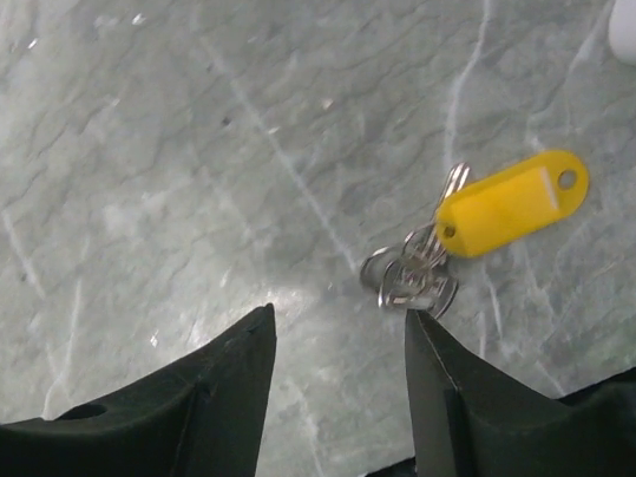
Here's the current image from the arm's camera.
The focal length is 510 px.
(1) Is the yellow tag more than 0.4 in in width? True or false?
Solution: True
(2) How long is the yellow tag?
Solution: ~1.9 in
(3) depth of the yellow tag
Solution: ~6.1 in
